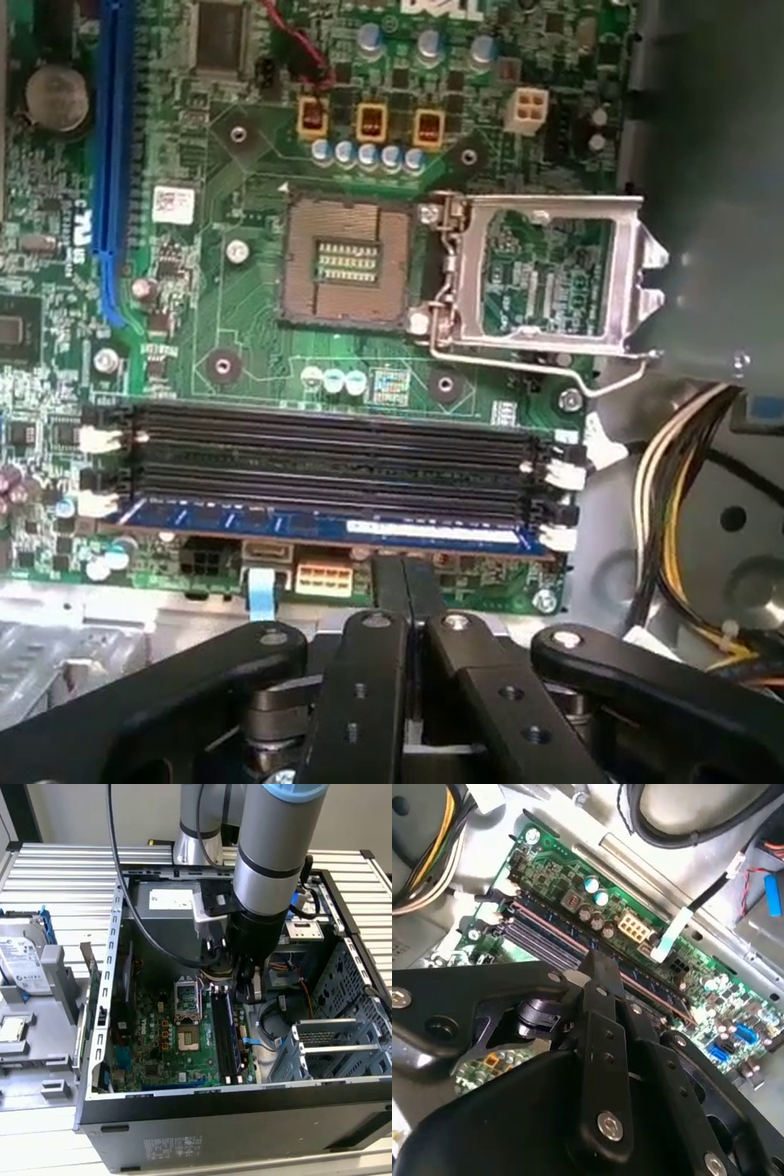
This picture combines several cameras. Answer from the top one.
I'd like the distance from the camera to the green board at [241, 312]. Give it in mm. 210 mm
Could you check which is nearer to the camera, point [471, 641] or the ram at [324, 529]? point [471, 641]
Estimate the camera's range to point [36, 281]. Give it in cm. 20.4 cm
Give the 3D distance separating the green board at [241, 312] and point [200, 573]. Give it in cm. 8.9 cm
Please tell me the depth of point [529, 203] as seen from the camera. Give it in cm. 20.1 cm
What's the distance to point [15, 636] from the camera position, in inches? 8.4 in
